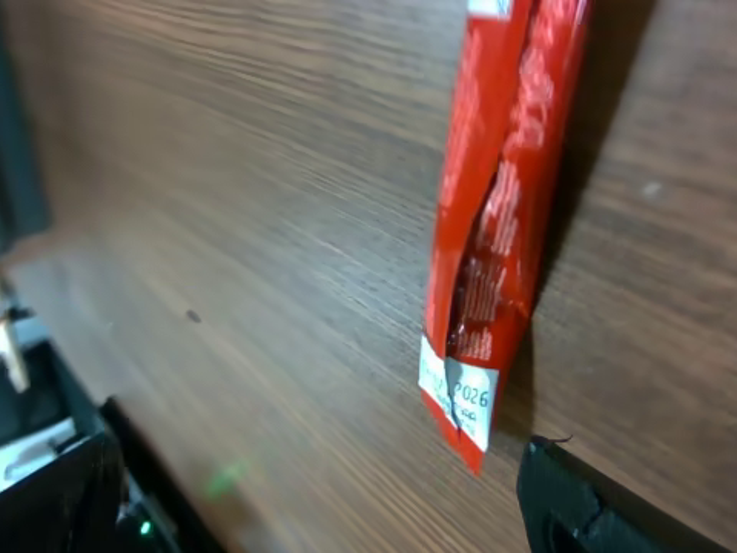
The wooden table at pixel (249, 231) further away than the red stick packet at pixel (501, 231)? Write 1 for yes and 0 for no.

1

The spot at (241, 177) — depth in centimeters?

19.8 centimeters

How far is the spot at (275, 229) from me, looking through this camera in centimeters?

19.4 centimeters

What's the distance from my viewpoint to the spot at (6, 478) in centimeters?

256.5 centimeters

